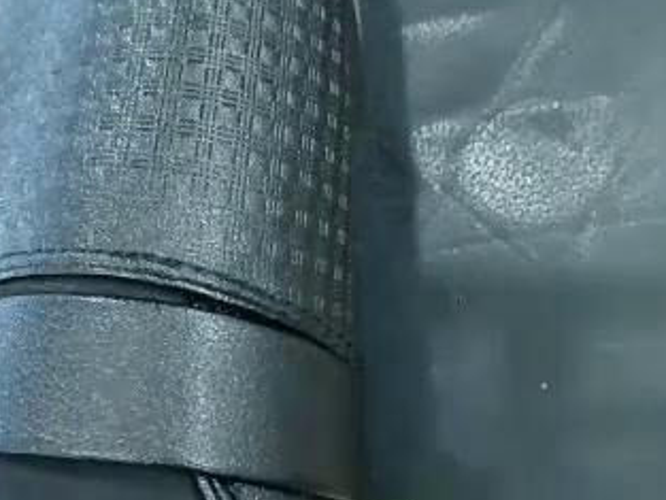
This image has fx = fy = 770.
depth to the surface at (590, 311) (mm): 203
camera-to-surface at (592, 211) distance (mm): 202
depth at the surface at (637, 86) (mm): 198
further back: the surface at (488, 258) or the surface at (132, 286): surface at (488, 258)
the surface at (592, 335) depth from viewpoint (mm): 203
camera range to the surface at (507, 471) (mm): 209
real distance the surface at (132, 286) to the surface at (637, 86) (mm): 155
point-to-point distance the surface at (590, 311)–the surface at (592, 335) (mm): 6
